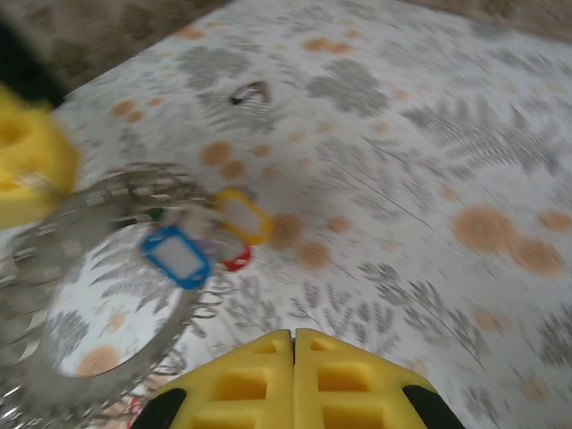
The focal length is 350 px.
(1) How far back from the lens is the surface at (543, 49)?
Solution: I'd estimate 401 mm.
(2) How far back from the lens is the surface at (463, 34)?
Solution: I'd estimate 453 mm.
(3) How far back from the lens is the small dark key near (248, 92)?
Solution: I'd estimate 478 mm.
(4) How far back from the lens is the surface at (304, 58)?
Solution: I'd estimate 499 mm.
(5) How far back from the lens is the surface at (478, 276)?
Solution: I'd estimate 265 mm.
(6) How far back from the lens is the surface at (483, 54)?
Solution: I'd estimate 419 mm.
